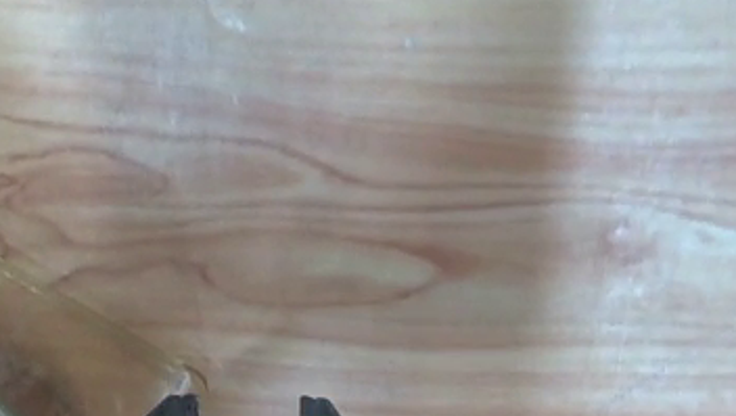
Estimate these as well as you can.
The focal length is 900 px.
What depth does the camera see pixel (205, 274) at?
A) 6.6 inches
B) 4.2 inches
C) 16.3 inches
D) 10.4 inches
A
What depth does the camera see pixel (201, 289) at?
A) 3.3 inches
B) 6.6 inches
B
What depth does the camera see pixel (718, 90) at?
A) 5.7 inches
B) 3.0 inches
A
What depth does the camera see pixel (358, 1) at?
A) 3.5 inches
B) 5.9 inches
B
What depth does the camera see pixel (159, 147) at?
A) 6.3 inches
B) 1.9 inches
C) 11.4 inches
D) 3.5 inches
A
